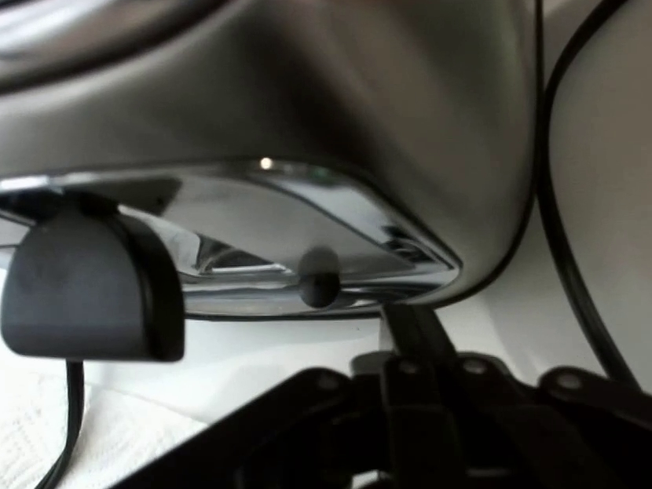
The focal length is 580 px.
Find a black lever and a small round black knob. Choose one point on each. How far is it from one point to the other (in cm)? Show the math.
Black lever: pixel (86, 293), depth ≈ 10.7 cm
Small round black knob: pixel (320, 286), depth ≈ 17.9 cm
Difference in the image plane ≈ 4.5 cm
Depth difference = 17.9 - 10.7 = 7.2 cm
Distance = sqrt(difference in the image plane^2 + depth difference^2) = sqrt(4.5^2 + 7.2^2) = 8.5 cm
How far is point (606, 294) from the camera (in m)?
0.21
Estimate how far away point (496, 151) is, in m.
0.13
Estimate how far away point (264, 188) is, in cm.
9.2
